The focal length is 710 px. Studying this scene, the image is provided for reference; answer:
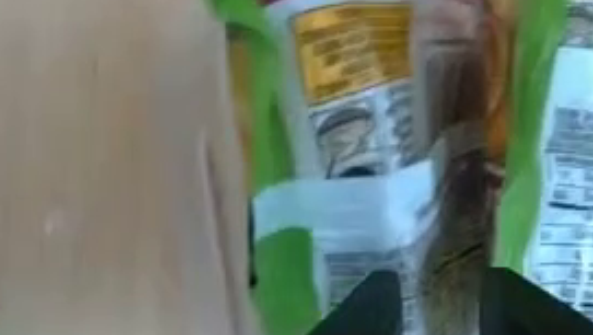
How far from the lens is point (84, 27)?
17.8 centimetres

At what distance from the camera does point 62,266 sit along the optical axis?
18.1 cm

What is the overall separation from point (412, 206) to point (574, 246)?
1.89 inches

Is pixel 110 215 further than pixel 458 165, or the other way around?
pixel 110 215

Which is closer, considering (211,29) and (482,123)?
(482,123)

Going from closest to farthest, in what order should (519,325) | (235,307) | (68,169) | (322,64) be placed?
1. (519,325)
2. (322,64)
3. (68,169)
4. (235,307)

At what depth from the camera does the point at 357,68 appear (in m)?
0.11

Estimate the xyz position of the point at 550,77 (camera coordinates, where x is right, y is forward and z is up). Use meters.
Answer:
(0.046, 0.125, 0.016)

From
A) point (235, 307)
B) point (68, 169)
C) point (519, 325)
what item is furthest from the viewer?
point (235, 307)

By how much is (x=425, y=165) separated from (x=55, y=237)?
105 millimetres

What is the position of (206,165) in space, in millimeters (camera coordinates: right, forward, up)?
(-24, 194, 1)

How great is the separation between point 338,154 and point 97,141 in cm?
9.3

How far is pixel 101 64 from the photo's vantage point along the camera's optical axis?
0.593ft

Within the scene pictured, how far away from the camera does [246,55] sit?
11.3cm

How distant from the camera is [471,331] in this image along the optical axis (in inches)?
5.00

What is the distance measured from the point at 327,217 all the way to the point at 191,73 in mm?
93

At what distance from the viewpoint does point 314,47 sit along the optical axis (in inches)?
4.26

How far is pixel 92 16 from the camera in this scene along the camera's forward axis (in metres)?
0.18

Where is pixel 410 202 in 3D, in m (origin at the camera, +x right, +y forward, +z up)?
(0.018, 0.111, -0.006)

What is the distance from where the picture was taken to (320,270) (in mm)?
110

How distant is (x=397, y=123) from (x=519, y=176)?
0.096 ft

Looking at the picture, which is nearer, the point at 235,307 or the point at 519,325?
the point at 519,325

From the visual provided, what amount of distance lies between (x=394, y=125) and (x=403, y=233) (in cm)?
1.7
